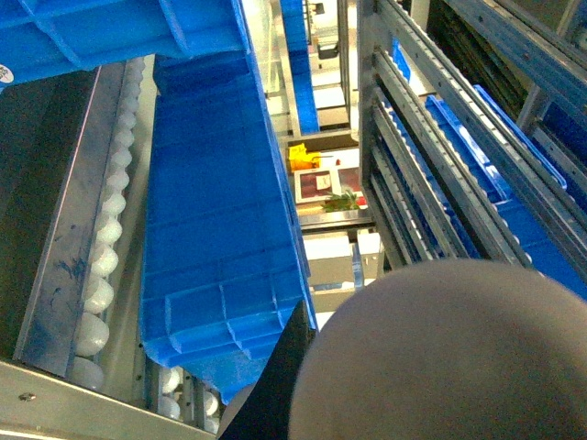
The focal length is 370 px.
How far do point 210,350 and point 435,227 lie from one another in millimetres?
793

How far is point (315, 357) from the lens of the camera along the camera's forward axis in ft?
0.24

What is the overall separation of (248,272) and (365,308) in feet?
0.96

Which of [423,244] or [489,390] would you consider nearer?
[489,390]

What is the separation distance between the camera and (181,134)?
508mm

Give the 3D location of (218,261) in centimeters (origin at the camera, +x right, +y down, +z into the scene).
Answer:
(-8.2, 3.5, 36.7)

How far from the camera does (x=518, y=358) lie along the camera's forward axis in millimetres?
57

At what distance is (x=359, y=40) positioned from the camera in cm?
132.0

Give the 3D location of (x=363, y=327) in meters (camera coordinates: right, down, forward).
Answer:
(0.012, 0.019, 0.070)

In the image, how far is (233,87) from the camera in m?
0.57

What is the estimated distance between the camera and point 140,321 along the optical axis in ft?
1.12

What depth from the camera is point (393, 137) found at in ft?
3.88

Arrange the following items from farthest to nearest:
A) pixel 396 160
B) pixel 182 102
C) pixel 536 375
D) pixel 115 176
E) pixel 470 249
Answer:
pixel 396 160, pixel 470 249, pixel 182 102, pixel 115 176, pixel 536 375

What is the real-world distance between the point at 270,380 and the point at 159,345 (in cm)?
29.1

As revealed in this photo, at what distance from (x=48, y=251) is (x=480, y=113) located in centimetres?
70.2

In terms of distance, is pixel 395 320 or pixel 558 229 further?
pixel 558 229

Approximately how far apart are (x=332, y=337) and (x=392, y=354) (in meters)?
0.01

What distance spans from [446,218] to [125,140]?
77.9 cm

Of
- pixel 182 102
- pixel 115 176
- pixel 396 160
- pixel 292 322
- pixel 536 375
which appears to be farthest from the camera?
pixel 396 160

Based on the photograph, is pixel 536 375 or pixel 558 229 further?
pixel 558 229

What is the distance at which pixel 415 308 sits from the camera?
67 mm

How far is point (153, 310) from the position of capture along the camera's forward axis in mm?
343

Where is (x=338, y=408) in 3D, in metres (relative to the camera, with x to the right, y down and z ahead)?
(0.006, 0.032, 0.064)
